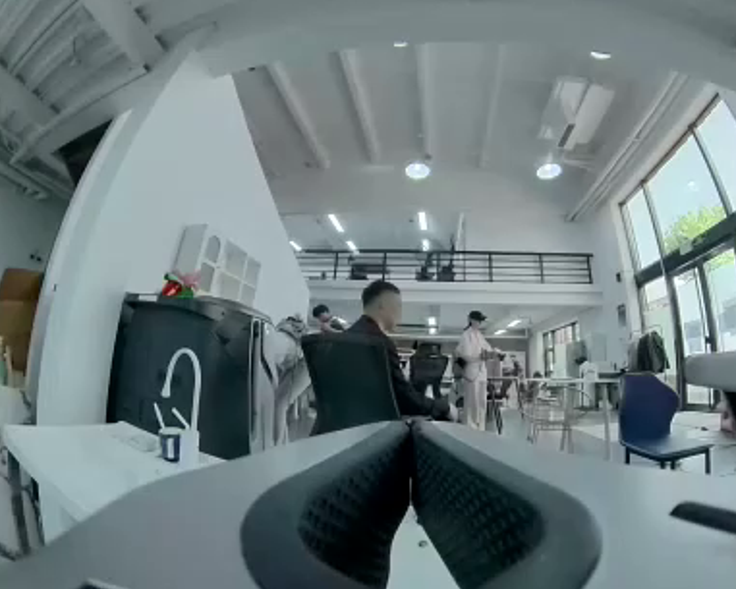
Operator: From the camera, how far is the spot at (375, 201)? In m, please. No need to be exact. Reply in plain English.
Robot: The depth at the spot at (375, 201) is 7.5m.
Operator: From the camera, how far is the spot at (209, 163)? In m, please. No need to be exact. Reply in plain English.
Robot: The depth at the spot at (209, 163) is 2.7m.
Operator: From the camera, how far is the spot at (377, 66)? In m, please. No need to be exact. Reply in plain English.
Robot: The depth at the spot at (377, 66) is 5.0m.
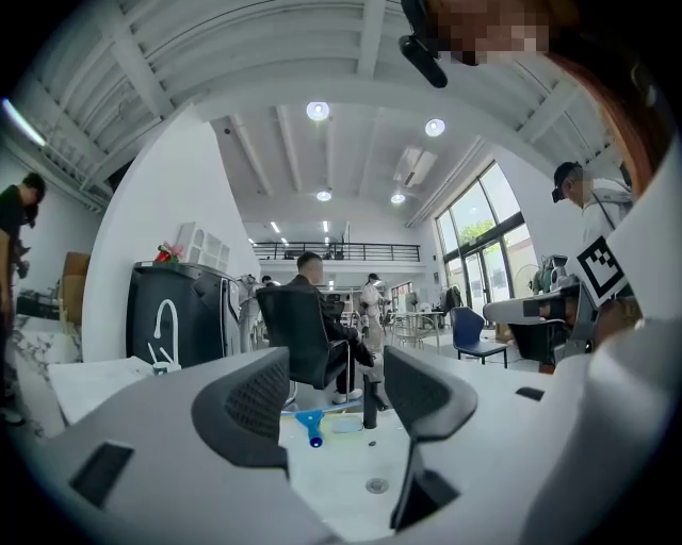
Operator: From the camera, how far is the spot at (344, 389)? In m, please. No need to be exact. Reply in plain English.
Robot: The depth at the spot at (344, 389) is 1.2m.
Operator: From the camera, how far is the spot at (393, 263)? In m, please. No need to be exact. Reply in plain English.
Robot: The depth at the spot at (393, 263) is 7.0m.
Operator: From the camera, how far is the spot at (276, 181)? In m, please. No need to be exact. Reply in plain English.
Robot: The depth at the spot at (276, 181) is 6.3m.
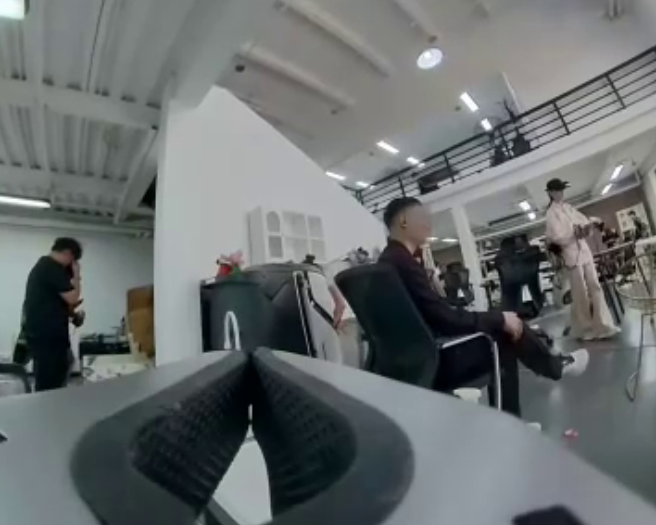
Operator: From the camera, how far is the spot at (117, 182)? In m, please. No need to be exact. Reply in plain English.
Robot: The depth at the spot at (117, 182) is 2.9m.
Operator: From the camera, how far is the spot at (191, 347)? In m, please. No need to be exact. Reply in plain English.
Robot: The depth at the spot at (191, 347) is 1.6m.
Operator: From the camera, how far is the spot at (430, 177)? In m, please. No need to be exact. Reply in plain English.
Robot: The depth at the spot at (430, 177) is 6.9m.
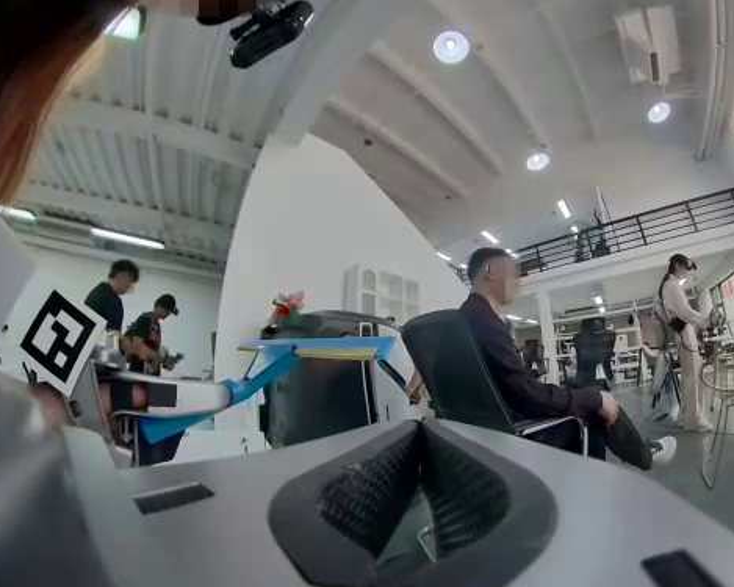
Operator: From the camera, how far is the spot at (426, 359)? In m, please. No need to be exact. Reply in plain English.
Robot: The depth at the spot at (426, 359) is 0.8m.
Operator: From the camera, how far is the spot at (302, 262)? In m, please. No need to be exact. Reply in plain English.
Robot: The depth at the spot at (302, 262) is 2.5m.
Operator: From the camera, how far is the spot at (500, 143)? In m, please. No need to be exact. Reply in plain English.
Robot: The depth at the spot at (500, 143) is 5.2m.
